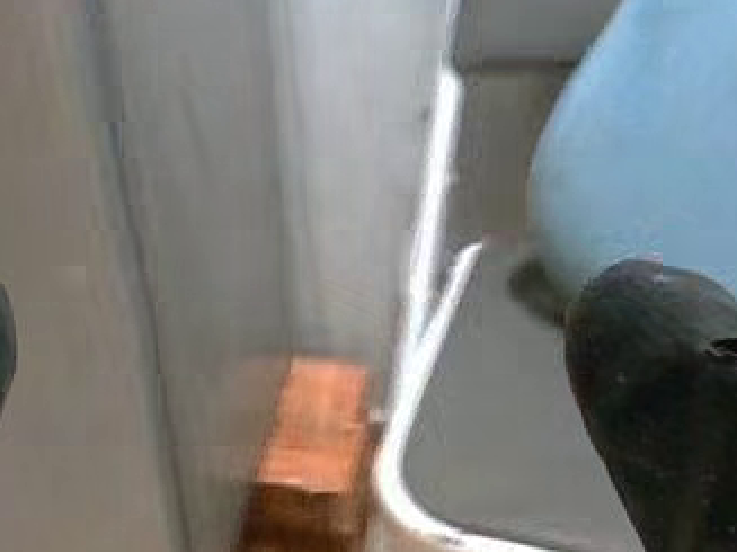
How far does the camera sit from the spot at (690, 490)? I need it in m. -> Along the camera's viewing axis, the spot at (690, 490) is 0.086 metres out.
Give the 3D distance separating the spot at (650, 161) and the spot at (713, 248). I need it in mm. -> The spot at (650, 161) and the spot at (713, 248) sit about 72 millimetres from each other.
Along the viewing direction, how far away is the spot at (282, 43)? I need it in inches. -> Relative to the camera, the spot at (282, 43) sits at a depth of 35.5 inches.
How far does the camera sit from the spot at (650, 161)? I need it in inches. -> Along the camera's viewing axis, the spot at (650, 161) is 26.0 inches out.
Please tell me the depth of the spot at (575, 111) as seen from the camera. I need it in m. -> The range from the camera to the spot at (575, 111) is 0.687 metres.
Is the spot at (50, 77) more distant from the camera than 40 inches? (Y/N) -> N
